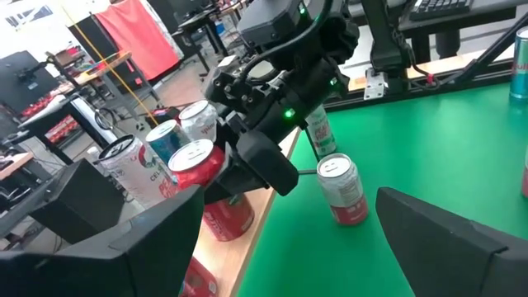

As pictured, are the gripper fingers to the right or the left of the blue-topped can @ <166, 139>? right
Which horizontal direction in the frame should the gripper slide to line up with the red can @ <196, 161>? left
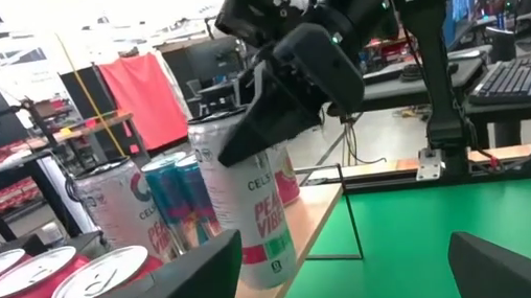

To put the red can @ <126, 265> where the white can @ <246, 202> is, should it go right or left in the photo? right
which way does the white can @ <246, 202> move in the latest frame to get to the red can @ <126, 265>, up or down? down
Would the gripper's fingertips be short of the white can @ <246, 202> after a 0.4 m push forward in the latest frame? nope
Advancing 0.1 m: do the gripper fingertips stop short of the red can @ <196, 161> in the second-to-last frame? yep
